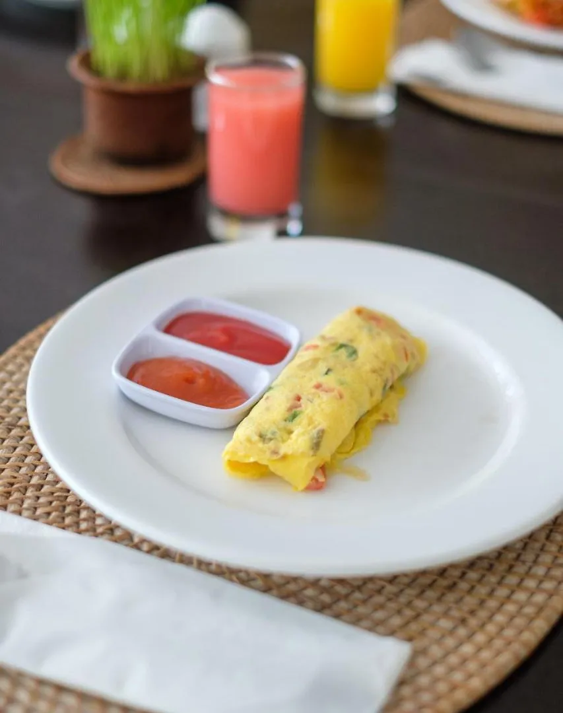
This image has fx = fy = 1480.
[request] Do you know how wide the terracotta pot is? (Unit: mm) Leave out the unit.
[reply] 97
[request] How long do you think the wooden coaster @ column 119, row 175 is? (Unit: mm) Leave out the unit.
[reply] 108
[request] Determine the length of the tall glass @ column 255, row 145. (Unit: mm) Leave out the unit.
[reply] 124
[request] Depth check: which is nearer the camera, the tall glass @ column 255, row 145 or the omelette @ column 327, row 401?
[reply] omelette
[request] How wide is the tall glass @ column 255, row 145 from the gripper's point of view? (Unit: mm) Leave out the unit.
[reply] 62
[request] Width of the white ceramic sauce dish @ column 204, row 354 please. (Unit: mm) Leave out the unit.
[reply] 74
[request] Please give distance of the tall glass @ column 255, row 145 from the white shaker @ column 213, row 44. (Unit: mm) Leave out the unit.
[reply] 160
